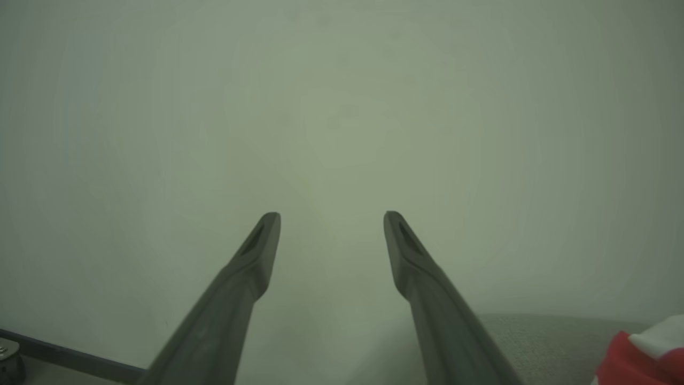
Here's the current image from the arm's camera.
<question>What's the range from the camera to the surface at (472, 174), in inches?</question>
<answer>11.1 in</answer>
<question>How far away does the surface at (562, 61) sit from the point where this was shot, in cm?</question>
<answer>23.5 cm</answer>
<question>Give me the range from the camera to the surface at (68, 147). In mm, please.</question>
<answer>341 mm</answer>
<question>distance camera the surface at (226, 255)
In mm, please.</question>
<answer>361 mm</answer>
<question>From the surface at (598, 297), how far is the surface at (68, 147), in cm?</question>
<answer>71.9 cm</answer>
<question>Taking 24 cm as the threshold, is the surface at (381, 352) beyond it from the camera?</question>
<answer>yes</answer>
